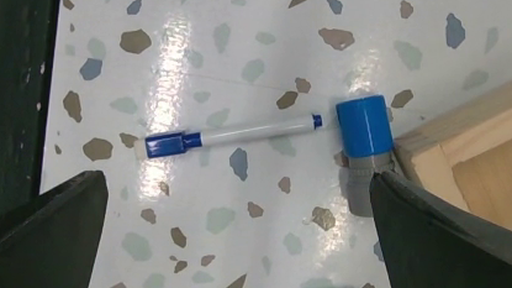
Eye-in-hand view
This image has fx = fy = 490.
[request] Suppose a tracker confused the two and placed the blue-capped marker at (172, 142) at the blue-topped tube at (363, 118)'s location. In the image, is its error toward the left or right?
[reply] right
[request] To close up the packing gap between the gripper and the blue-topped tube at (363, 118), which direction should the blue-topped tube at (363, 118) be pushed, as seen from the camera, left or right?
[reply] left
